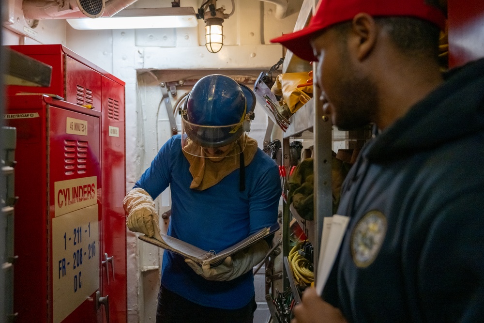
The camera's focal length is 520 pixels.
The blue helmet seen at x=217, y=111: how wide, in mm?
Just about 249 millimeters.
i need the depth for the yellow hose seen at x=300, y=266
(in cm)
186.9 centimeters or so.
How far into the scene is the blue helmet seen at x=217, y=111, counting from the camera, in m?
The depth is 1.861 meters.
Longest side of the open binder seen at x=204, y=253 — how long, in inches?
That's around 18.4 inches.
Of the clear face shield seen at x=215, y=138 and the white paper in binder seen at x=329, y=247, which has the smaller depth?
The white paper in binder.
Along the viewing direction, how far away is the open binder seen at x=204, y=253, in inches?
The camera is 71.3 inches from the open binder seen at x=204, y=253.
